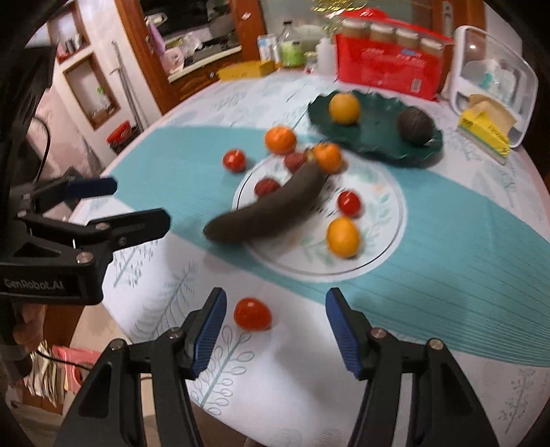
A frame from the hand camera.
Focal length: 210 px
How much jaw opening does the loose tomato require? approximately 1.2 inches
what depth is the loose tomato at approximately 6.0 inches
